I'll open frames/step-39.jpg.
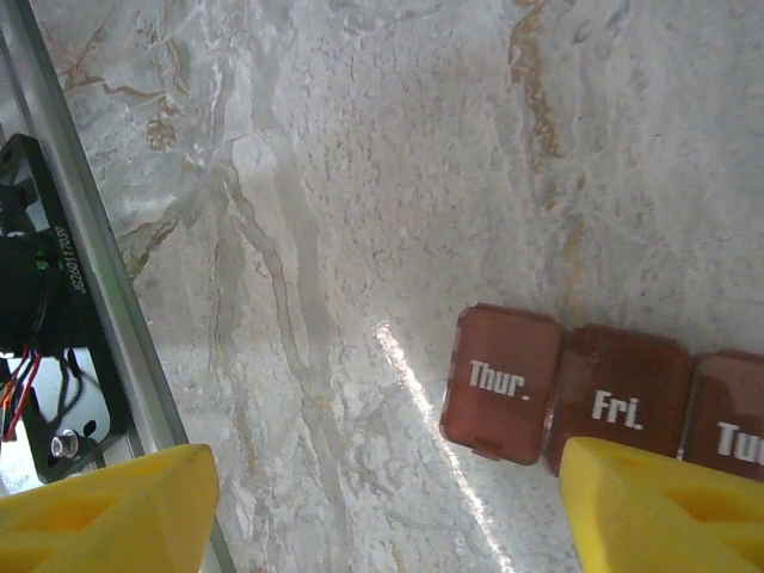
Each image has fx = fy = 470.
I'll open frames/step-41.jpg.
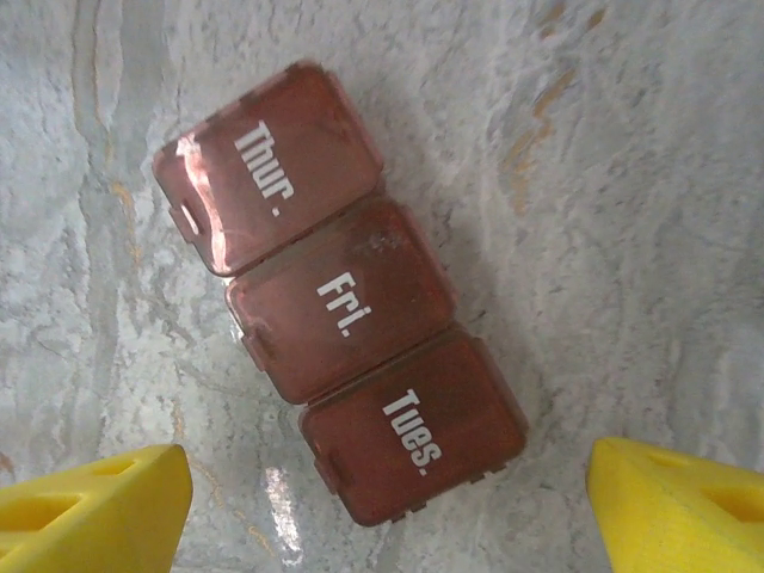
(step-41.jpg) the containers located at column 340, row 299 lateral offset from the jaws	left 1.0 cm
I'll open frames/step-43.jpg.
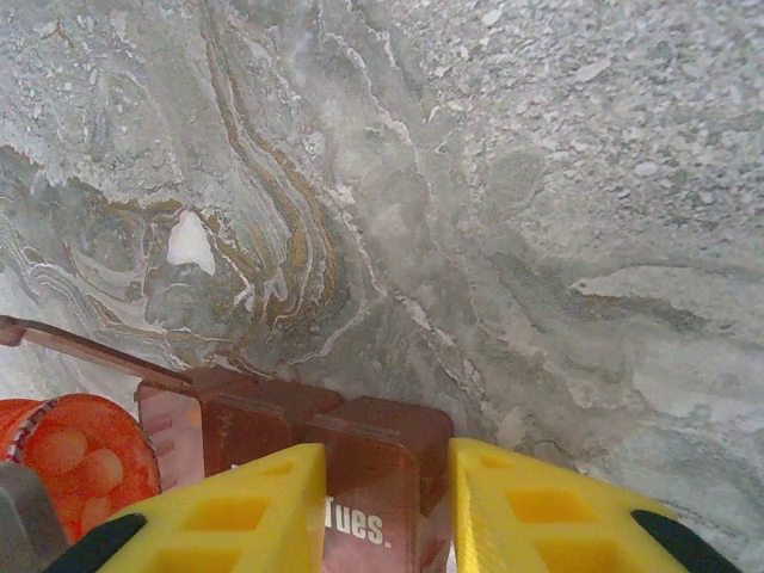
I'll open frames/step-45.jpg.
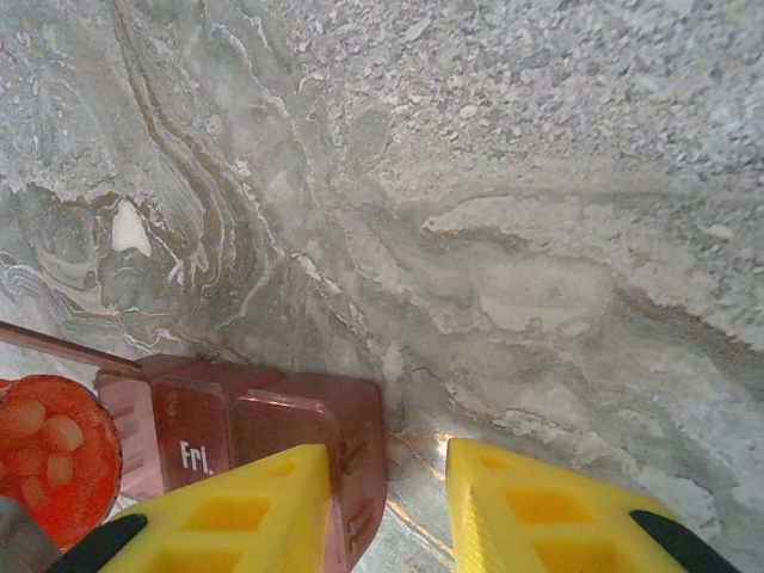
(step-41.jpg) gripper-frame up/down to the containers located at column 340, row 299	up 2.9 cm
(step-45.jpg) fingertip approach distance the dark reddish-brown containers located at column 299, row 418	0.9 cm
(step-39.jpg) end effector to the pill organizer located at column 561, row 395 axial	2.7 cm
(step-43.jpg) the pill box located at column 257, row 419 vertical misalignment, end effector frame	up 0.1 cm
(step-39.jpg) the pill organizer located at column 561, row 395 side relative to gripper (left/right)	right
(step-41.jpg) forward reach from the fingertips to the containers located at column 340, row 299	1.5 cm
